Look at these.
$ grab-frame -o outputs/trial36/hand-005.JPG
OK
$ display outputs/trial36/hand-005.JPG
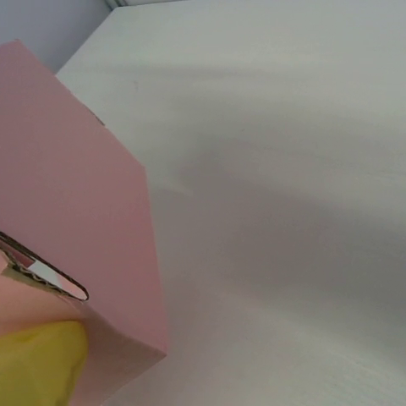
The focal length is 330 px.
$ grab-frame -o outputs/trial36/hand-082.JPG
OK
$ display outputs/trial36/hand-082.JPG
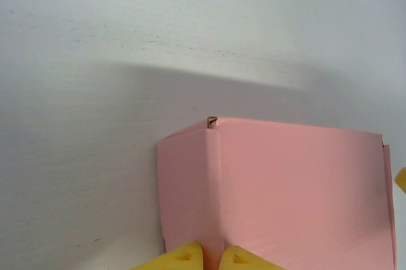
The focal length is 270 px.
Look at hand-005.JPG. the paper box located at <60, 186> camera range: 125 millimetres
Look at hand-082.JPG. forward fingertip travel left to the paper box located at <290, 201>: 30 millimetres
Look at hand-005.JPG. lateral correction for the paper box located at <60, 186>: Left by 69 millimetres
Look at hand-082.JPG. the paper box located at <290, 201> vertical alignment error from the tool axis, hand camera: Up by 4 millimetres
